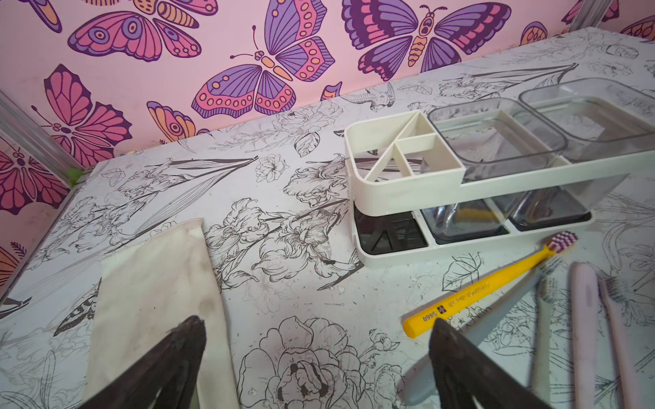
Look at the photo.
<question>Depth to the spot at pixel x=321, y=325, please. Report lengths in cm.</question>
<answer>Estimated at 21.2 cm.</answer>
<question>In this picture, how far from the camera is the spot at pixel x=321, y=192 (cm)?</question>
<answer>The camera is 32.0 cm from the spot at pixel x=321, y=192.</answer>
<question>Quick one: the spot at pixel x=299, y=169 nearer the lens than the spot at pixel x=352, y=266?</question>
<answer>No</answer>
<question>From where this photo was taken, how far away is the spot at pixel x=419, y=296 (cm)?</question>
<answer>Depth: 21.5 cm.</answer>
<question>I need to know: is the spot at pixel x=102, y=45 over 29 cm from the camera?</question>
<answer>Yes</answer>
